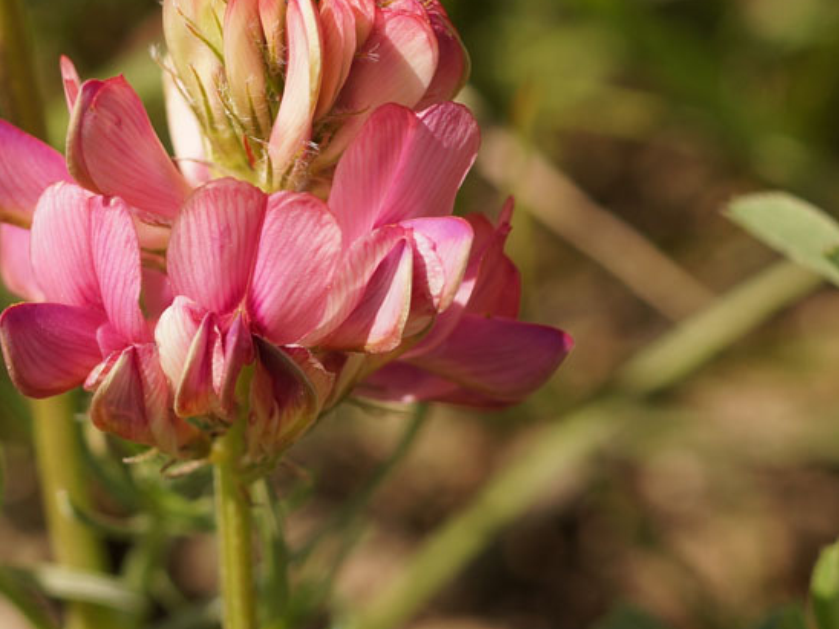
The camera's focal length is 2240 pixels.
How far away from the viewer does the pink petal at (297, 84) sit in inches?

Approximately 5.1 inches.

